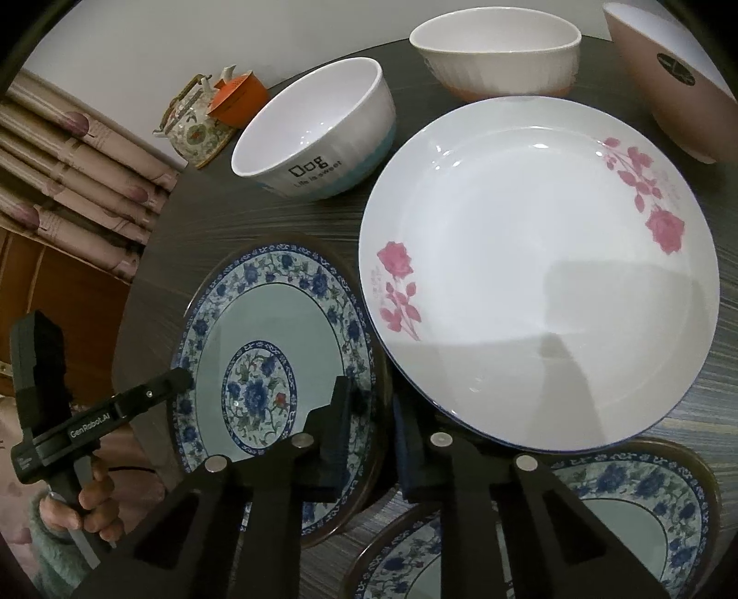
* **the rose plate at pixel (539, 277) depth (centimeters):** 11
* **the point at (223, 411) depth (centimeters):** 17
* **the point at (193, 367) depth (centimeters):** 19
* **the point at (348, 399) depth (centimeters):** 11
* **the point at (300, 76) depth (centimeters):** 31
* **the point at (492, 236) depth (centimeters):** 12
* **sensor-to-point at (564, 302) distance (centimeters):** 10
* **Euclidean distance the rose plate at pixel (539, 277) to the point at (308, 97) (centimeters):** 20
